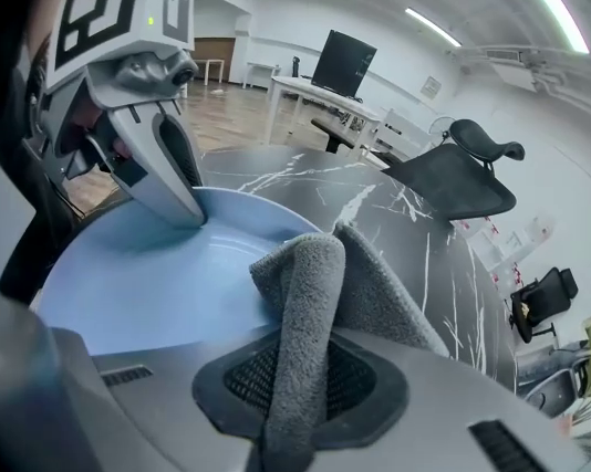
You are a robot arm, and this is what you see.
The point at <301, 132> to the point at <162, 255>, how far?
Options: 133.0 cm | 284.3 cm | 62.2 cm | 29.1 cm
284.3 cm
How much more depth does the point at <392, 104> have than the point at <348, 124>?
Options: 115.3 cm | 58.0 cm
115.3 cm
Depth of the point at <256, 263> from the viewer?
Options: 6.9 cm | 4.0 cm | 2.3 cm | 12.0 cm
12.0 cm
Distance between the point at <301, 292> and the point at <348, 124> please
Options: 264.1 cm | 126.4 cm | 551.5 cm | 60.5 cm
264.1 cm
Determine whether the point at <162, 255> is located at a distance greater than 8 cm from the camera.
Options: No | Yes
Yes
